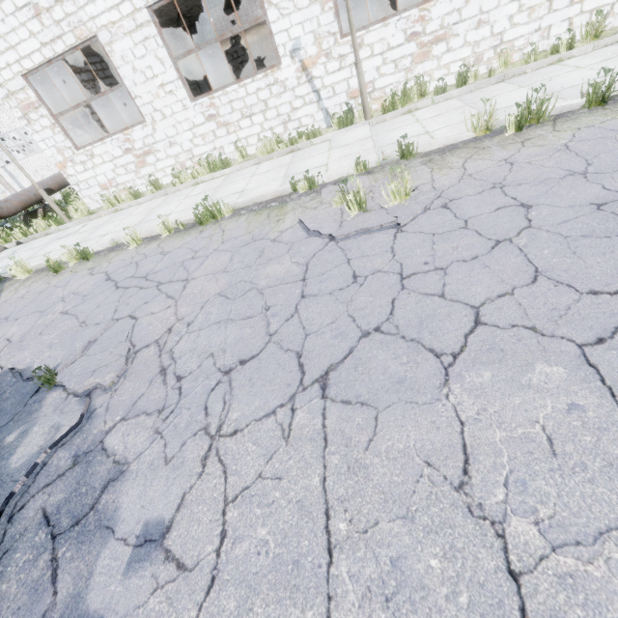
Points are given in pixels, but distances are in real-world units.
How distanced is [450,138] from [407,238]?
2841 mm

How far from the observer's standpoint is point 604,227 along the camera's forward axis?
263 cm

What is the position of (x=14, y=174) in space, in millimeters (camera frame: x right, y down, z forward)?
(-29431, -13439, 30828)

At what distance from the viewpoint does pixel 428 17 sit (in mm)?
7480

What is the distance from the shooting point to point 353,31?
266 inches

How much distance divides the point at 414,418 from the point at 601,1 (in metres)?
11.1

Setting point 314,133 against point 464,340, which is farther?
point 314,133

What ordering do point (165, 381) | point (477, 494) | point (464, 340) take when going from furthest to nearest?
point (165, 381) → point (464, 340) → point (477, 494)

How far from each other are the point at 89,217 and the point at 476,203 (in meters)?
11.3

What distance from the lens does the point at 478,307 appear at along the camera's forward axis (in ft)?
7.95

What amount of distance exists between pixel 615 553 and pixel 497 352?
1083mm

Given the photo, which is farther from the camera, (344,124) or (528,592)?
(344,124)

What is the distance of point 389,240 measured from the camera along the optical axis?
3.54 meters

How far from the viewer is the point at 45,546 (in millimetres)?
2088

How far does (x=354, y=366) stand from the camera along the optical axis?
2.38 meters

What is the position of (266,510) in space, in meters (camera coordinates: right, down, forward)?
(-0.25, 1.18, 1.81)

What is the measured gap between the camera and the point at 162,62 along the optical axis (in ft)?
27.8

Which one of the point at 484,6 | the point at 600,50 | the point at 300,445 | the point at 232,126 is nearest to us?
the point at 300,445

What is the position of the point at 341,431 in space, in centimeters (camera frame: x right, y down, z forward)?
(21, 80, 203)

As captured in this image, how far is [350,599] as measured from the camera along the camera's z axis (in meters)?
1.42

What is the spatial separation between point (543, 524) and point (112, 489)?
2.66 m

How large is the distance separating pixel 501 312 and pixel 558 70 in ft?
23.7

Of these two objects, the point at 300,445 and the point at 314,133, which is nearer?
the point at 300,445
